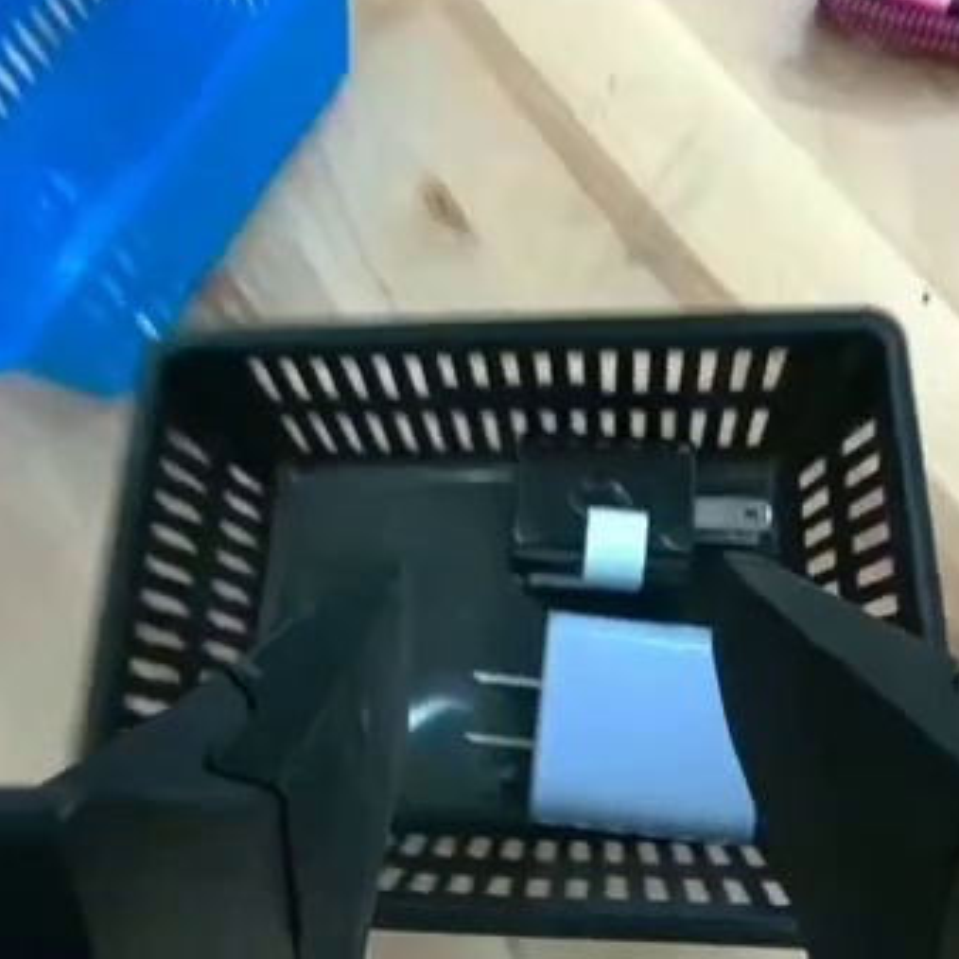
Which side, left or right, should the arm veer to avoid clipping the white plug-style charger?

Left.

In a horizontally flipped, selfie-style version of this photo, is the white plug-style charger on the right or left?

Left.

